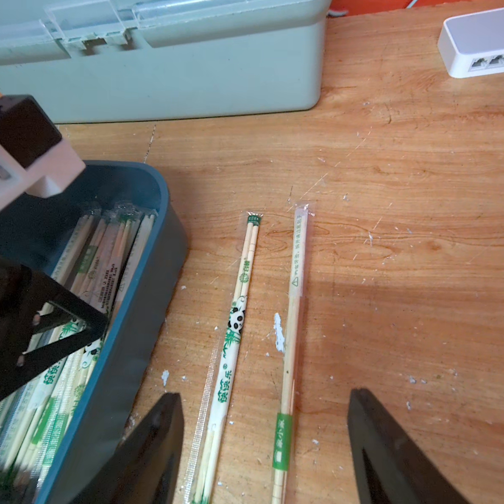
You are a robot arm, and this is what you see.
Input: How far should you strafe to line up with the shallow dark blue plastic tray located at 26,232? Round it.
Output: Should be 22 cm to the left.
Input: How far must I translate sideways so my jaws align with the storage box located at 111,57? Round it.
Output: Around 16 cm to the left.
Input: Measured only along the gripper's pointing direction, how far away from the fingertips is the storage box located at 111,57? Round it.
Output: Something like 27 cm.
